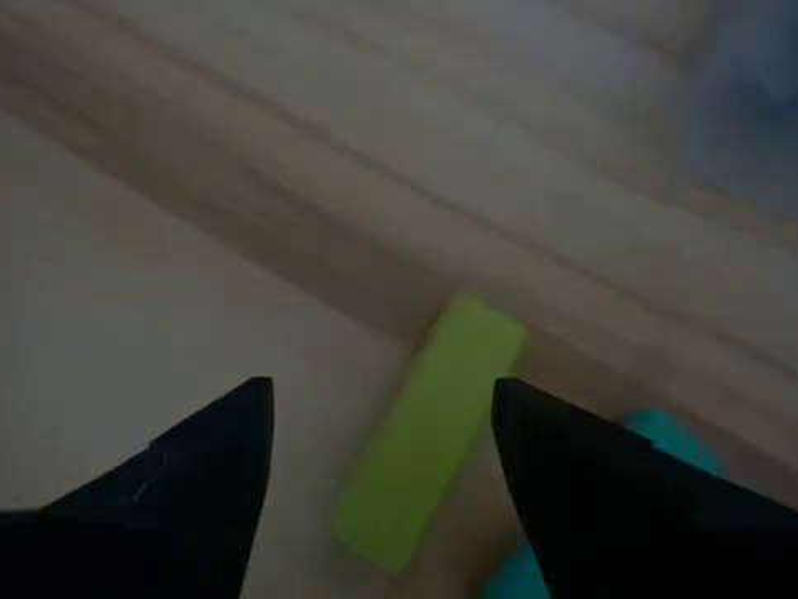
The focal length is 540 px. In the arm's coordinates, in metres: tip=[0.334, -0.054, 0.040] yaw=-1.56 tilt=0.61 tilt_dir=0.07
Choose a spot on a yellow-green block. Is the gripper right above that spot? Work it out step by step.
Yellow-green block: at (421, 446)
Going straight down, the gripper lands at: (378, 408)
Error right in the picture ≈ 0.011 m
Error up in the picture ≈ -0.011 m
Picture right, in the arm's axes = (cos(yaw), sin(yaw)) = (cos(-1.56), sin(-1.56)) = (0.011, -1.000)
Picture up, in the arm's axes = (-sin(yaw), cos(yaw)) = (1.000, 0.011)
Move = error right · picture right + error up · picture up = 0.011 · (0.011, -1.000) + (-0.011) · (1.000, 0.011) = (-0.011, -0.011) m
Goal = tip + move = (0.334, -0.054) + (-0.011, -0.011) = (0.323, -0.065) m
Distance to move = √((-0.011)² + (-0.011)²) = 0.016 m
Lined up (within 0.02 m)? 0.016 < 0.02, so yes
